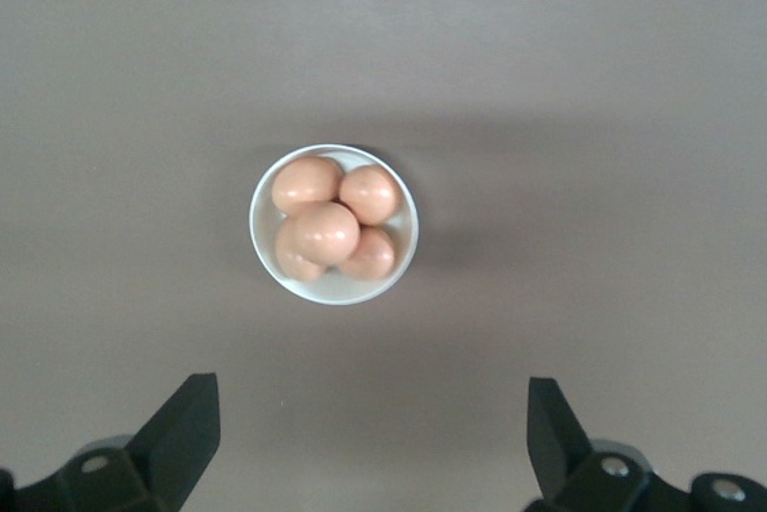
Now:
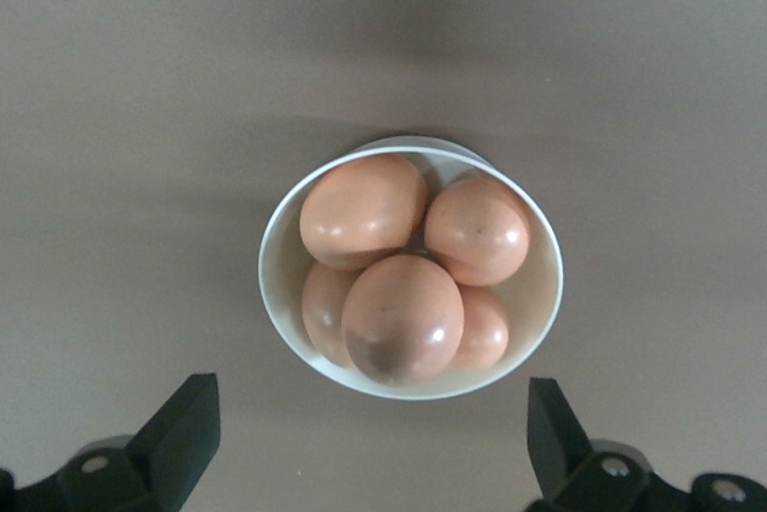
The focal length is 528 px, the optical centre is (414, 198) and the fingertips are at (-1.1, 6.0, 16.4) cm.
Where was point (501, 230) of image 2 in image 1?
[377, 187]
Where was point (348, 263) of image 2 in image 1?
[298, 211]
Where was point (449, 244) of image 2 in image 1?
[351, 197]
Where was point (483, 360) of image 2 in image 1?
[379, 270]
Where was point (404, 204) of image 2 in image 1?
[326, 178]
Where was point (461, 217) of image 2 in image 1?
[356, 180]
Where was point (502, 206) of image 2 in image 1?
[379, 175]
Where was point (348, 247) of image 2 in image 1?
[297, 201]
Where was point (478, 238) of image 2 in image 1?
[365, 192]
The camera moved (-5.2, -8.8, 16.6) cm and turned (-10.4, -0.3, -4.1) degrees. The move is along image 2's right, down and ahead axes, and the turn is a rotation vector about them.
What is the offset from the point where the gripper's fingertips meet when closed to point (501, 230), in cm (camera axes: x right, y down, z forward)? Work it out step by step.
Match in image 1: (377, 187)
Lens distortion: small
Without the rotation = (377, 187) rotated by (10.4, 0.3, 4.1) degrees = (383, 87)
Shift in y = 87 - 230 = -143 px
Pixels from centre = 87 - 198 = -111 px
Depth = (focal length * move down - pixels from centre * move ahead) / shift = (528 * (-8.8) - (-111) * 16.6) / (-143) = (-4646.4 - (-1842.6)) / (-143) = -2803.8 / (-143) = 19.6 cm
Right of the camera = (x - centre x) * depth / focal length = (501 - 414) * 19.6 / 528 = 3.2 cm
Down from the camera = (y - centre y) * depth / focal length = (230 - 198) * 19.6 / 528 = 1.2 cm
Offset = (right, down, depth) - fingertips = (3.2, 1.2, 19.6) - (-1.1, 6.0, 16.4) = (4.3, -4.8, 3.2) cm
Would closing now pinch that exact spot? no
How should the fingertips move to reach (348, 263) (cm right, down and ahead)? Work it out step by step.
Match in image 1: (298, 211)
Lens distortion: small
Without the rotation = (298, 211) rotated by (10.4, 0.3, 4.1) degrees = (302, 106)
Shift in y = 106 - 263 = -157 px
Pixels from centre = 106 - 198 = -92 px
Depth = (focal length * move down - pixels from centre * move ahead) / shift = (528 * (-8.8) - (-92) * 16.6) / (-157) = (-4646.4 - (-1527.2)) / (-157) = -3119.2 / (-157) = 19.9 cm
Right of the camera = (x - centre x) * depth / focal length = (348 - 414) * 19.9 / 528 = -2.5 cm
Down from the camera = (y - centre y) * depth / focal length = (263 - 198) * 19.9 / 528 = 2.4 cm
Offset = (right, down, depth) - fingertips = (-2.5, 2.4, 19.9) - (-1.1, 6.0, 16.4) = (-1.4, -3.6, 3.5) cm
Would closing now pinch that exact spot? no
